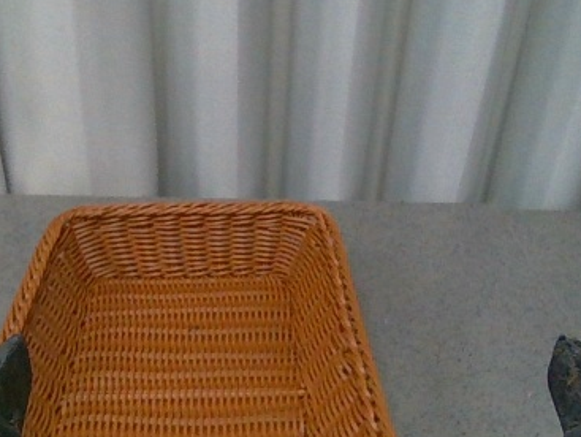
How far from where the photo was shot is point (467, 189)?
73.6 cm

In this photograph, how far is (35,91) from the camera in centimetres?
63.5

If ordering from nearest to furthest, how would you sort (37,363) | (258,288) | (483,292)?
(37,363), (258,288), (483,292)

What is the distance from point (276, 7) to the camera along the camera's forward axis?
632 mm

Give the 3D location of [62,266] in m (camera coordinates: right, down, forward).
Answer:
(-0.185, 0.039, 0.497)

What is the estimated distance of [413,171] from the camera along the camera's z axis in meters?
0.733

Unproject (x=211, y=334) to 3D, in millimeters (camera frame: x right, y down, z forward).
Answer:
(-62, 91, 490)

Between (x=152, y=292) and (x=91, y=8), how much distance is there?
10.81 inches

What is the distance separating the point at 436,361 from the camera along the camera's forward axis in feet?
1.651

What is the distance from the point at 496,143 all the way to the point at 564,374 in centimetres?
66.4

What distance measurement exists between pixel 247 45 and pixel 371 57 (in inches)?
5.04

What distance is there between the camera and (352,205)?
71.7 centimetres

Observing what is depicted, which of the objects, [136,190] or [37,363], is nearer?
[37,363]

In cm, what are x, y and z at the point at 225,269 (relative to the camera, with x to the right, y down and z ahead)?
(-5.8, 4.6, 55.9)

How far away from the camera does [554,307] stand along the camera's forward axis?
0.576m

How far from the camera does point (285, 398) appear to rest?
0.442 meters

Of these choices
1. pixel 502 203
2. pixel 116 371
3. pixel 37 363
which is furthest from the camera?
pixel 502 203

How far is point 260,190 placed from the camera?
2.401 ft

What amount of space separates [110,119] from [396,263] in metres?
0.325

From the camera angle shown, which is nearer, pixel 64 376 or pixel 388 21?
pixel 64 376

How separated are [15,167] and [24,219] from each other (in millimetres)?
79

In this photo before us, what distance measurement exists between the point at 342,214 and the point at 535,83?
0.246m

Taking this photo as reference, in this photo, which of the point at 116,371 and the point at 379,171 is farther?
the point at 379,171
